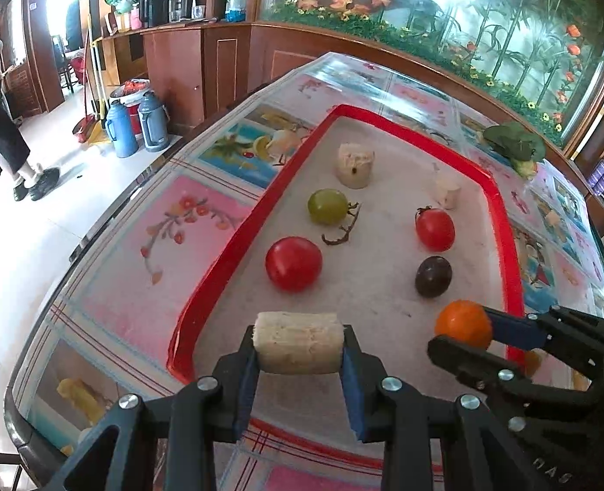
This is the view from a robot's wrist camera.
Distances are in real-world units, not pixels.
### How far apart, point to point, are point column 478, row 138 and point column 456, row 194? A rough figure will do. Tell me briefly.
Looks like 30cm.

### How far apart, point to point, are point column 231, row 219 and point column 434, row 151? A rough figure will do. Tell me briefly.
Looks like 23cm.

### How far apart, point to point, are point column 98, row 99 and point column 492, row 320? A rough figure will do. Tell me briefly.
Looks like 223cm.

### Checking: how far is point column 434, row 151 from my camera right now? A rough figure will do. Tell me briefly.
The camera is 26cm from point column 434, row 151.

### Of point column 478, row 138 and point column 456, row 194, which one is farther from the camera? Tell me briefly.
The more distant is point column 478, row 138.

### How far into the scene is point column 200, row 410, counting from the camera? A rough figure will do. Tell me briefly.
Looks like 6cm.

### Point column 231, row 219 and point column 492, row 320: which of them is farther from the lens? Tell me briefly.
point column 231, row 219

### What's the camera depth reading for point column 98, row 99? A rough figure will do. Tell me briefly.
Depth: 127cm.

